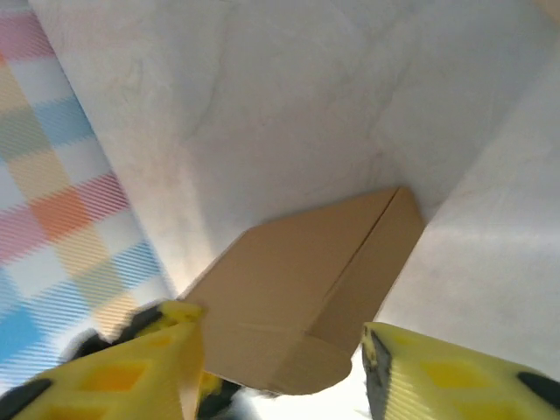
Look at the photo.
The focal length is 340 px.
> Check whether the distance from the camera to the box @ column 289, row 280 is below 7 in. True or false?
False.
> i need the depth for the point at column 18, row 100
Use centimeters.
67.3
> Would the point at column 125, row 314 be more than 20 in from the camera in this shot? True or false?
True.
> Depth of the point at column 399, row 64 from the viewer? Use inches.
8.9
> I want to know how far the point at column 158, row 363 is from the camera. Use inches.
2.7
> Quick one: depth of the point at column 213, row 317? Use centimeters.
26.6
